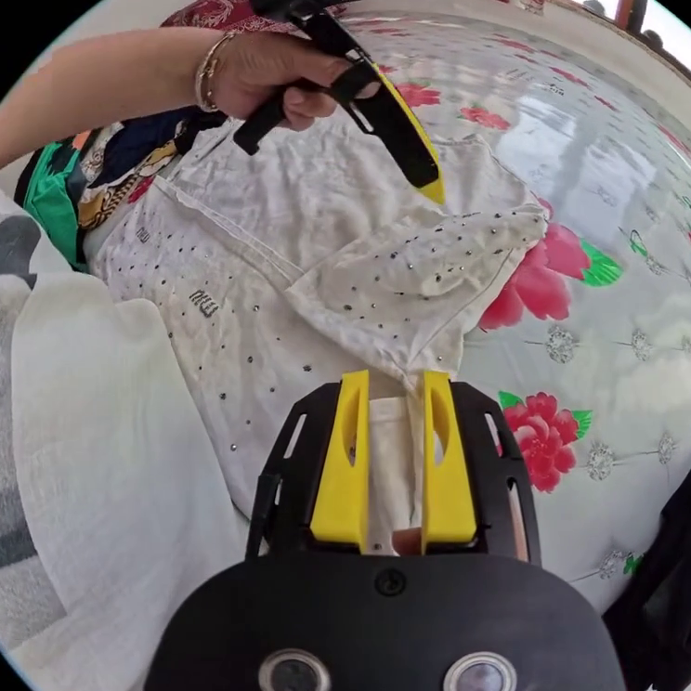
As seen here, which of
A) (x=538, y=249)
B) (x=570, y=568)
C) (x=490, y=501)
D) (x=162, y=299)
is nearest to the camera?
(x=490, y=501)

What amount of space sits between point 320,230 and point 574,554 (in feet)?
1.46

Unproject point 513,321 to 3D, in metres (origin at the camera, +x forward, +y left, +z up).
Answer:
(0.220, -0.161, 0.027)

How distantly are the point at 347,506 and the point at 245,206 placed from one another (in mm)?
381

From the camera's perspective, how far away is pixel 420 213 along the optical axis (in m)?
0.26

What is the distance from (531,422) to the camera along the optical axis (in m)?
0.19

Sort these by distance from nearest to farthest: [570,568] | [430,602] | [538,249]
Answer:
1. [430,602]
2. [570,568]
3. [538,249]

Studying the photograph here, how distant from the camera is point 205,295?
29.7cm

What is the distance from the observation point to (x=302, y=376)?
0.24 metres

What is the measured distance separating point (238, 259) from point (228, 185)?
16.1cm

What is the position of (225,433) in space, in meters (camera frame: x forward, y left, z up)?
(0.241, 0.124, -0.084)

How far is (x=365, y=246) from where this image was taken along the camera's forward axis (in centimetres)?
25.3

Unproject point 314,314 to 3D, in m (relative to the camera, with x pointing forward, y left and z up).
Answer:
(0.244, 0.029, 0.029)

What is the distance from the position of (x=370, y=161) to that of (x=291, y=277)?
204 millimetres

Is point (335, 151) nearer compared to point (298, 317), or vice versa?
point (298, 317)

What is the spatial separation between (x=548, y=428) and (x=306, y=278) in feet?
0.91

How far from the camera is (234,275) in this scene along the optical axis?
29.9 cm

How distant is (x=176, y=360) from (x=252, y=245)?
0.16m

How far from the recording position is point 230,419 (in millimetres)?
243

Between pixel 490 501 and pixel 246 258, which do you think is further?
pixel 246 258

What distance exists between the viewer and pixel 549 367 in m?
0.20

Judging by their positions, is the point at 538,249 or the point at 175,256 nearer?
the point at 538,249

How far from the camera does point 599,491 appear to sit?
14.9 centimetres
